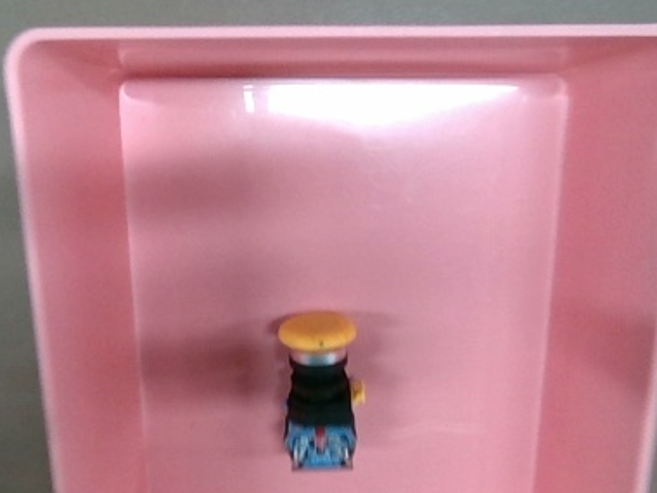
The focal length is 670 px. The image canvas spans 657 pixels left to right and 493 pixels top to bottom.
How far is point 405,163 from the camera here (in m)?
0.338

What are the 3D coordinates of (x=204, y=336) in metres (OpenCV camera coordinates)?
(-0.066, 0.048, 0.355)

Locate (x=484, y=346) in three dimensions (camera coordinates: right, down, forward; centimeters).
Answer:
(8.4, 5.4, 35.9)

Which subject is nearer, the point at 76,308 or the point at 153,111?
the point at 76,308

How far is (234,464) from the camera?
0.370m

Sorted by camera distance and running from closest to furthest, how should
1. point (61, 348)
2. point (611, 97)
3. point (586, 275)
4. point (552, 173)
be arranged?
point (61, 348), point (611, 97), point (586, 275), point (552, 173)

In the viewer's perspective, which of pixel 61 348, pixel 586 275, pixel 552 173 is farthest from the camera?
pixel 552 173

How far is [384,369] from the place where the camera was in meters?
0.361

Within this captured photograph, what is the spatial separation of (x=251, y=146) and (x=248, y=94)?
2.5cm

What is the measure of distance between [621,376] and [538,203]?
0.323ft

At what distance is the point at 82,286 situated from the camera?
11.28 inches

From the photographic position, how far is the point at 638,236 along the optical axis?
0.272 meters

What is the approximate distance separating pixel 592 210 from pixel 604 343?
6.1 centimetres

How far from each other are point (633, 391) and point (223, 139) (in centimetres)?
21.8

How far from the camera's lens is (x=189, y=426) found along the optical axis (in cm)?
36.5

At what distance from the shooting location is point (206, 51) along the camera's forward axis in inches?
10.12

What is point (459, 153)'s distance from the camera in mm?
337

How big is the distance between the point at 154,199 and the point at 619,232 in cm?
21.9

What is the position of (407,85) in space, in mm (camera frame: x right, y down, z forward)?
(38, -77, 329)

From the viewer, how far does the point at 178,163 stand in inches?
13.21

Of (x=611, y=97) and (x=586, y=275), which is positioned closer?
(x=611, y=97)

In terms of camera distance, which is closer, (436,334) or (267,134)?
(267,134)

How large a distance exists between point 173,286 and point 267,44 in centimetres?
15.1
